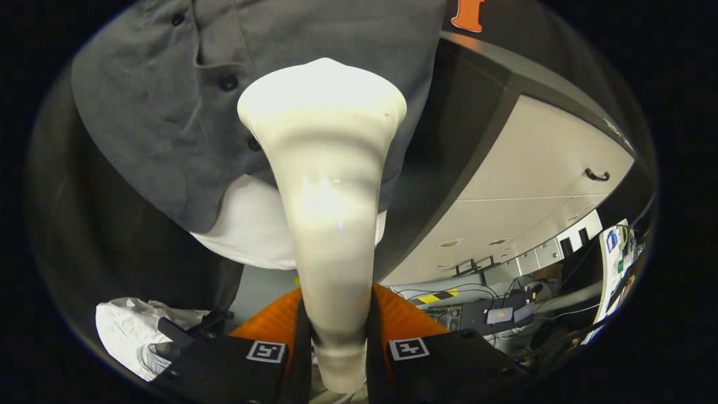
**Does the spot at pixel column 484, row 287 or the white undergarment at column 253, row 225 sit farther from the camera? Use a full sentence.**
Of the spot at pixel column 484, row 287 and the white undergarment at column 253, row 225, the one sitting further away is the spot at pixel column 484, row 287.

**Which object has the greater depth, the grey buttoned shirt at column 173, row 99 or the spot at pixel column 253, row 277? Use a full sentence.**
Comparing how far the grey buttoned shirt at column 173, row 99 and the spot at pixel column 253, row 277 are from the camera, the farther is the spot at pixel column 253, row 277.

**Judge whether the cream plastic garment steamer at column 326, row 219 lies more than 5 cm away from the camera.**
yes

